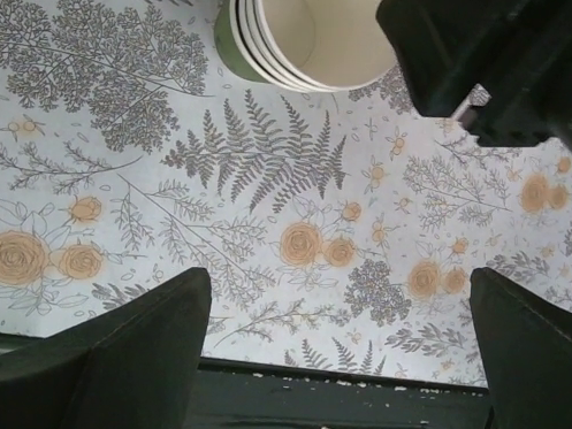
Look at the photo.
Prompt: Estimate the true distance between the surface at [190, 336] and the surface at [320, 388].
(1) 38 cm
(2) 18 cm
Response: (1) 38 cm

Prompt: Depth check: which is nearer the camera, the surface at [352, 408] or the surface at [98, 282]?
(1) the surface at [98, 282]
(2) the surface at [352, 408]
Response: (1) the surface at [98, 282]

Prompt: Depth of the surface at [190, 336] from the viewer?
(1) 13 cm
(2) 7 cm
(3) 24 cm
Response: (1) 13 cm

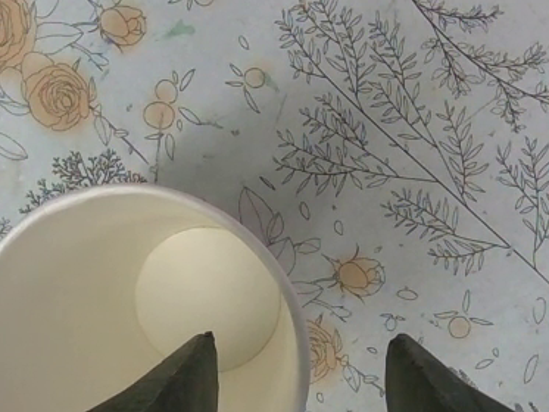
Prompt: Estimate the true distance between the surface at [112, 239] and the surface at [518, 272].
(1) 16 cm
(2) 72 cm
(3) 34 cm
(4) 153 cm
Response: (1) 16 cm

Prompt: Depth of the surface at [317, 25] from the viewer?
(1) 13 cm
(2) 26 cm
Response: (2) 26 cm

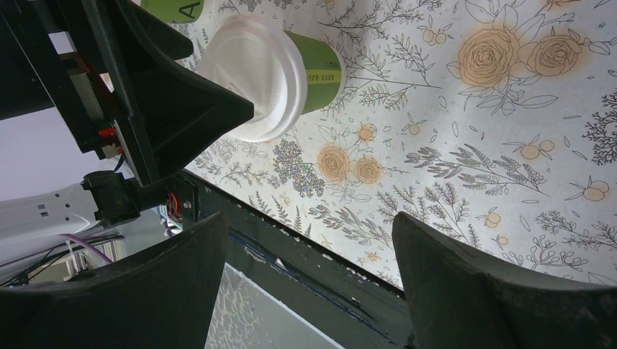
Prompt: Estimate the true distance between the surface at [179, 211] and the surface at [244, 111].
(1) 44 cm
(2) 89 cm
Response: (1) 44 cm

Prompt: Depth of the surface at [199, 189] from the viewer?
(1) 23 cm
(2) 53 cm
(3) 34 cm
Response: (2) 53 cm

